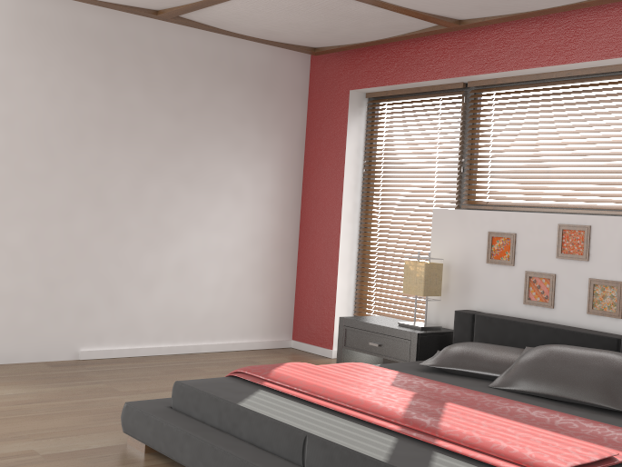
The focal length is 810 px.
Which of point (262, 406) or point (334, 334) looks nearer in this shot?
point (262, 406)

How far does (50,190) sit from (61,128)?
0.42m

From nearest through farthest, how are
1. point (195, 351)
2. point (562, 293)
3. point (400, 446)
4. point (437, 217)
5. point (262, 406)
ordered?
1. point (400, 446)
2. point (262, 406)
3. point (562, 293)
4. point (437, 217)
5. point (195, 351)

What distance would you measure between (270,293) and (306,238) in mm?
539

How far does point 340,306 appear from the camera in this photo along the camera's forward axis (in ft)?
20.9

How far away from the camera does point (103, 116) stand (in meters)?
5.49

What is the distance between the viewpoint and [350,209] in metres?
6.40

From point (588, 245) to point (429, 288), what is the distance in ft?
3.34

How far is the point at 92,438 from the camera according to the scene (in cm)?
369

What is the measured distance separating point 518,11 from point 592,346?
1943 mm

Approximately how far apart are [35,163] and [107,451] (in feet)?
7.81

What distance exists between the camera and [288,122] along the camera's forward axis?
6.57 m

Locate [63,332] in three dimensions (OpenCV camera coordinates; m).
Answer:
(-1.68, 0.67, 5.40)

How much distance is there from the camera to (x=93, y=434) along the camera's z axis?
3.75 m

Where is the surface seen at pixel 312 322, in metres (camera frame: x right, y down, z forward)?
(0.01, 0.71, 6.55)

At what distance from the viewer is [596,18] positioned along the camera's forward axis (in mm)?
4770

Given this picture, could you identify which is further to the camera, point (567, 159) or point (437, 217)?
point (437, 217)

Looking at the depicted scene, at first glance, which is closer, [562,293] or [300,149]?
[562,293]

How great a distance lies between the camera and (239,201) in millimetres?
6298

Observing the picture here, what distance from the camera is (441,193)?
5.80m

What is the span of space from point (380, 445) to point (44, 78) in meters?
3.56

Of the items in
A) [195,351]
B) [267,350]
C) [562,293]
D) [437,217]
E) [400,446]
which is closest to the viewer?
[400,446]

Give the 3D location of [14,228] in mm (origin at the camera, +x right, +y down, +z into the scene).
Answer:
(-1927, -31, 5134)
